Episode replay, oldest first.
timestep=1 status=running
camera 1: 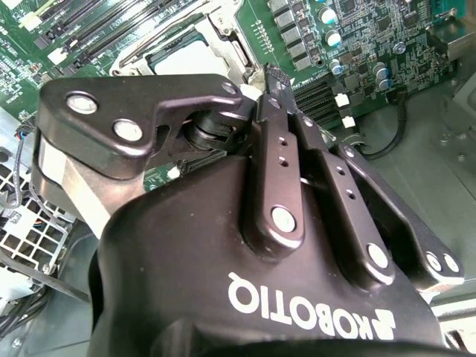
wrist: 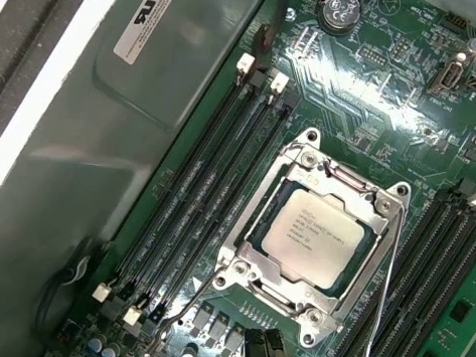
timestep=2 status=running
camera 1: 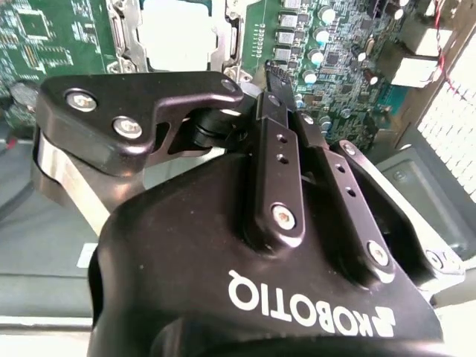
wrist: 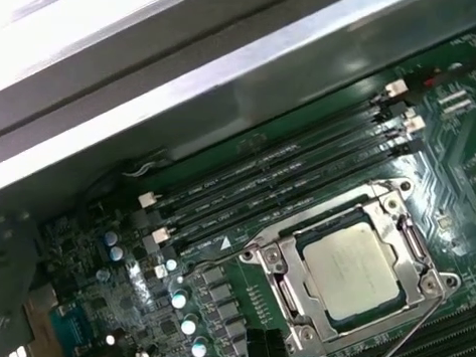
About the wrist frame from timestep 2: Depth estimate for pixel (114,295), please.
approximately 228 mm
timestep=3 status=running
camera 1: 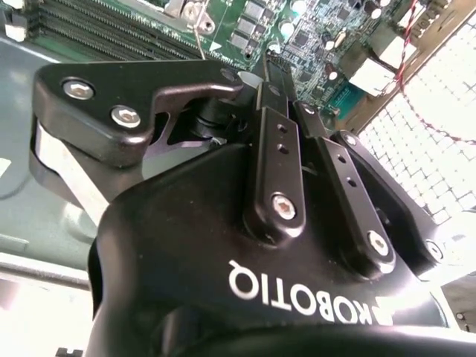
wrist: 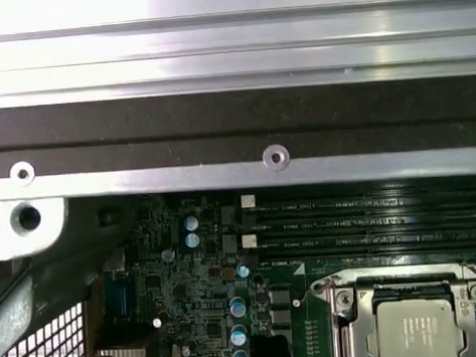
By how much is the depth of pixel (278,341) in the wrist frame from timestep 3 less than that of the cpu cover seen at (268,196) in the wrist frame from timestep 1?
84 mm
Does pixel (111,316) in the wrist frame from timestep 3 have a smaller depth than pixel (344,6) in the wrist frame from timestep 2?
no
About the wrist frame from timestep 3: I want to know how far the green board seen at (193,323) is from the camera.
approximately 222 mm
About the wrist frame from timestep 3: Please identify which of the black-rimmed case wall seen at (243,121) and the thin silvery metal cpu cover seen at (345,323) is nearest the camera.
the black-rimmed case wall
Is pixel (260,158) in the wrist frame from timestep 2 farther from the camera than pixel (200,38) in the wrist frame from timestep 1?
yes
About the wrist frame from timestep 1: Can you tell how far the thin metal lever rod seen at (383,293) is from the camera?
approximately 211 mm
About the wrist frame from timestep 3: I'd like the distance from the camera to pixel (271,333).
approximately 218 mm
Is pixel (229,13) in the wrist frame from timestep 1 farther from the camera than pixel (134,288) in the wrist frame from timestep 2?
no
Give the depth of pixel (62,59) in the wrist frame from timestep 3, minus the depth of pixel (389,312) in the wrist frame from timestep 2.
36 mm
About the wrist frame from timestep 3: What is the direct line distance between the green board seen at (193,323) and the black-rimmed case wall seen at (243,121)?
approximately 173 mm
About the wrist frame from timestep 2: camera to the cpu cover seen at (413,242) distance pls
approximately 216 mm
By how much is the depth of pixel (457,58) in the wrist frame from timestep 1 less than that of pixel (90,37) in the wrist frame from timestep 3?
48 mm
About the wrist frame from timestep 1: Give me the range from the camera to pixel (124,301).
approximately 204 mm
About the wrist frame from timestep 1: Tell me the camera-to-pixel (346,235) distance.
approximately 210 mm
